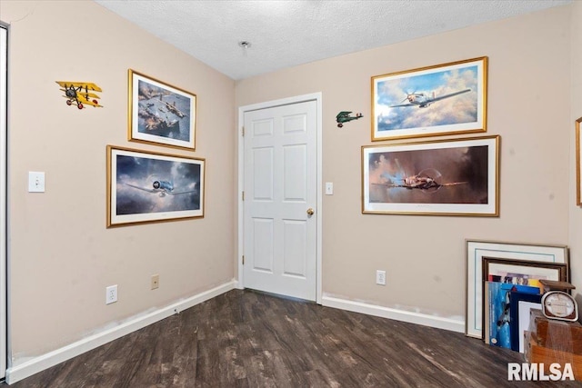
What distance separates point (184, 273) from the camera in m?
2.86

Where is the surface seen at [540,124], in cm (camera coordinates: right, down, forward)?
(189, -52, 217)

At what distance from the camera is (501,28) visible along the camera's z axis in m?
2.27

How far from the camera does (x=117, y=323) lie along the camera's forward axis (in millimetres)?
2277

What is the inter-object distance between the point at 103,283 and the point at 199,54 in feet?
7.38

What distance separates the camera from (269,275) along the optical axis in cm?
329

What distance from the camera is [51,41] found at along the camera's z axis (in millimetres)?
1896

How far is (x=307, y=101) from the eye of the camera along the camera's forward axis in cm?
306

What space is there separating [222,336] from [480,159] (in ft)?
8.31

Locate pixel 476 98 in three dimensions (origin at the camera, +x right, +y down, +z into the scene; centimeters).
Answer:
(152, -78, 234)

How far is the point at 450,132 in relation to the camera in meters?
2.43

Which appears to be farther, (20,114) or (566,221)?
(566,221)

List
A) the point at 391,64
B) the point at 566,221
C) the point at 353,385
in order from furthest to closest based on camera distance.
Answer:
1. the point at 391,64
2. the point at 566,221
3. the point at 353,385

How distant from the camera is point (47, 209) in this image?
1.88m

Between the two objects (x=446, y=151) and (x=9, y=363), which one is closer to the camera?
(x=9, y=363)

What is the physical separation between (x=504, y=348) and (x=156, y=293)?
2836 mm

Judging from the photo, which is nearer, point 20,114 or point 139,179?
point 20,114

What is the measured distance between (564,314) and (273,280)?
95.5 inches

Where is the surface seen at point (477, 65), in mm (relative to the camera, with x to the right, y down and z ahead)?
(1527, -1048, 2342)

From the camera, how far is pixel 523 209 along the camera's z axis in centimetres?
221

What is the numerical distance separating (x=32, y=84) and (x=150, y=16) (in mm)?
1000

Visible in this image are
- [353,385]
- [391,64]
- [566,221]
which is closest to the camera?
[353,385]

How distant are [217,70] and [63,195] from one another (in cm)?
202
